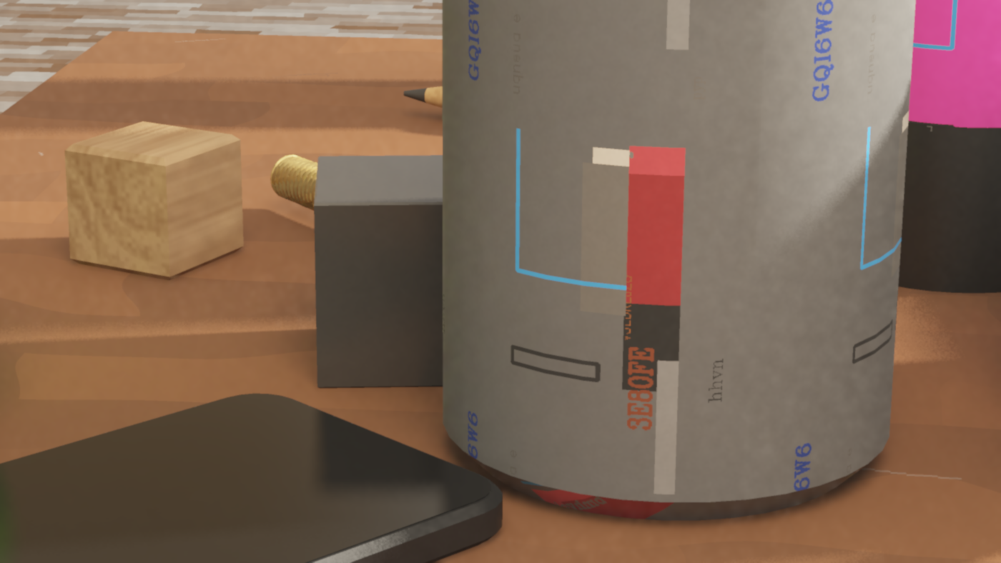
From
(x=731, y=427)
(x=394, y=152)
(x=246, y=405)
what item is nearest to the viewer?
(x=731, y=427)

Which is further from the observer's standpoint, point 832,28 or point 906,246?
point 906,246

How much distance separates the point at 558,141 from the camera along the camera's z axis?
38.7cm

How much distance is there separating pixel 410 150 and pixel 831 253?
287mm

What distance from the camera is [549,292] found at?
0.40m

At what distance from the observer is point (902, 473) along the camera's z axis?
0.43 meters

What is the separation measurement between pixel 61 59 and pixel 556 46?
3.84 metres

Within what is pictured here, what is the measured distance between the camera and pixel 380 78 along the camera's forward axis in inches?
29.99

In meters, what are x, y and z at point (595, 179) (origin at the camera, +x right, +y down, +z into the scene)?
(0.016, -0.017, 0.386)

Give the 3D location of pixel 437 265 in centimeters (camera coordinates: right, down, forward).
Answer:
(-1.3, -0.3, 46.5)

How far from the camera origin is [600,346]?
15.52 inches

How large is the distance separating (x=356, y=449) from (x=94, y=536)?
5.7 cm

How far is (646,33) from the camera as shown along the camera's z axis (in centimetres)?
37.6

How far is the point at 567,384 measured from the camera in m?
0.40

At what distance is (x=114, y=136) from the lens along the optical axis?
55.5 centimetres

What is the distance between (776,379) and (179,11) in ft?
14.03

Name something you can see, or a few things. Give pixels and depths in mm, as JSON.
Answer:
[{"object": "block", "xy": [379, 271], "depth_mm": 465}]

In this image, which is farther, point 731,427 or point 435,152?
point 435,152
